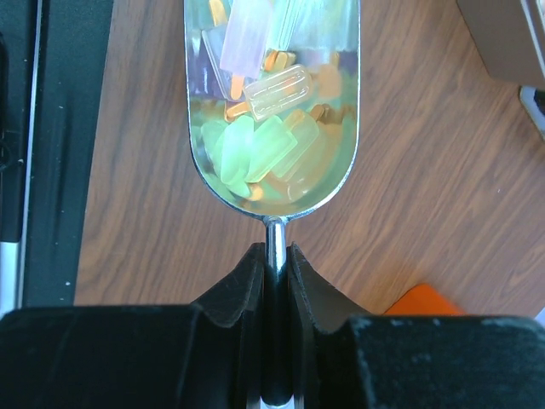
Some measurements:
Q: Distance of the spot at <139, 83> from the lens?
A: 20.3 cm
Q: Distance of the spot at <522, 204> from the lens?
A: 39.5 cm
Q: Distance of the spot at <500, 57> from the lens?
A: 25.3 cm
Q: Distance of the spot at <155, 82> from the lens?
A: 20.5 cm
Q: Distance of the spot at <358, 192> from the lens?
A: 30.3 cm
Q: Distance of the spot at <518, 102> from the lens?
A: 30.9 cm
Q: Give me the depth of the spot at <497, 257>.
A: 43.7 cm
